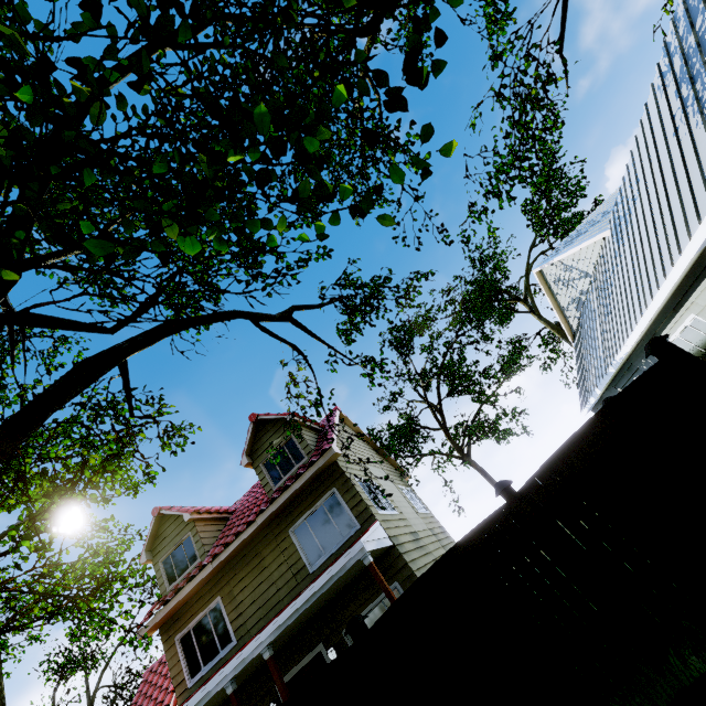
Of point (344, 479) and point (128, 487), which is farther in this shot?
point (128, 487)

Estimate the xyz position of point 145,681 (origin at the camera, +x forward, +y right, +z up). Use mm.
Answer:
(14562, -8578, -13539)

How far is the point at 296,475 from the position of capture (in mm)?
11281

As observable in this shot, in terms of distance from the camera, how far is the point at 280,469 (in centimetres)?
1193

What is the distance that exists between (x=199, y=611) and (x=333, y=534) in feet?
17.0

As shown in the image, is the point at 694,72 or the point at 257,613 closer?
the point at 694,72

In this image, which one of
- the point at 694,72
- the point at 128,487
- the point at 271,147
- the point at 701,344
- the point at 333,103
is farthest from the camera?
the point at 128,487

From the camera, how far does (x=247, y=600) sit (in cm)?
1065

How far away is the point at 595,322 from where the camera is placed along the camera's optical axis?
622 inches

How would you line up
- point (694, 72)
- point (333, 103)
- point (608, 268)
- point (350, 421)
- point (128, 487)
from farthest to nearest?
point (128, 487), point (350, 421), point (608, 268), point (694, 72), point (333, 103)

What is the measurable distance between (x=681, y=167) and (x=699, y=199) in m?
1.13

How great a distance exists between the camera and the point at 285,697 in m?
7.65

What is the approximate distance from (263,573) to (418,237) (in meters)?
12.1

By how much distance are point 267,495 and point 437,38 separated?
1233 centimetres

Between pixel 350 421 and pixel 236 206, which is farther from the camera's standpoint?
pixel 350 421

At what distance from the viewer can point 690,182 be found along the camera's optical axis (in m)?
7.17

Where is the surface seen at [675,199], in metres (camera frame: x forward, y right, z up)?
(7.85, 7.17, 3.42)

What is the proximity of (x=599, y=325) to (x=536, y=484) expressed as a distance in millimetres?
13411

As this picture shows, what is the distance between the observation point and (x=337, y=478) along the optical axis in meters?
11.0

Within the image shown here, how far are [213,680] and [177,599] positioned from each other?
11.9 feet

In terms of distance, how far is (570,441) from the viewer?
15.5 ft

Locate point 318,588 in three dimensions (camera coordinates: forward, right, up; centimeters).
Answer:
(804, -79, -536)

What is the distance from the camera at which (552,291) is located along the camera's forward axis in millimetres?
19859
